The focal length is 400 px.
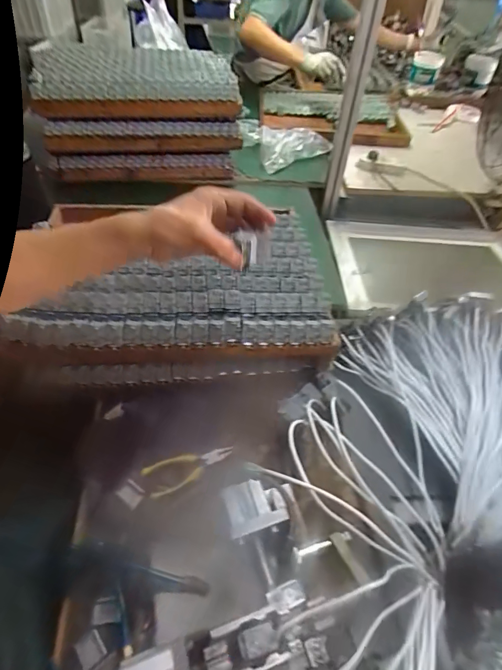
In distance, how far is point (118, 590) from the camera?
0.463m

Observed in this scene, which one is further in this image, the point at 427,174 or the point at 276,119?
the point at 276,119

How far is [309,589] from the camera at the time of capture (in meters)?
0.480

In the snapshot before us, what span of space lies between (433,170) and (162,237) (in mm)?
1121

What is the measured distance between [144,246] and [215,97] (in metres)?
0.742

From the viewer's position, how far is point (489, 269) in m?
1.084

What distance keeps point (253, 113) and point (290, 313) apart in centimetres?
113.6

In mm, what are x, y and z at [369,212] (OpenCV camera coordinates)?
(367, -380, 1245)

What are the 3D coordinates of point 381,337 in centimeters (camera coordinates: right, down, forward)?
(22.6, 0.5, 69.4)

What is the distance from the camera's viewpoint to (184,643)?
400 mm

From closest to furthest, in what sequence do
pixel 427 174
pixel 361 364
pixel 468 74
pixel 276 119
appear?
1. pixel 361 364
2. pixel 427 174
3. pixel 276 119
4. pixel 468 74

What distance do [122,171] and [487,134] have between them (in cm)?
99.5

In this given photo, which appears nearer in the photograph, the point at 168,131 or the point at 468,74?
the point at 168,131

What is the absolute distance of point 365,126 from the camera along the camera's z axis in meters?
1.434

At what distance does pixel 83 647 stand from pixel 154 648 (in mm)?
99

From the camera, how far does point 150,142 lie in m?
1.026

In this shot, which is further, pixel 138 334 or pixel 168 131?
pixel 168 131

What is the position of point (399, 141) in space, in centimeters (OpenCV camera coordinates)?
(50.8, -66.2, 137.6)

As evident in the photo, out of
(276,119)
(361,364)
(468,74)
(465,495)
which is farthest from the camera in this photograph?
(468,74)

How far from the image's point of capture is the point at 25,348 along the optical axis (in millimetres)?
569

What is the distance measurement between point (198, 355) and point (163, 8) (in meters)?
1.394

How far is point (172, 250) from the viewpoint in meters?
0.433

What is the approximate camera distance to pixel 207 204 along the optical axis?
43.4cm
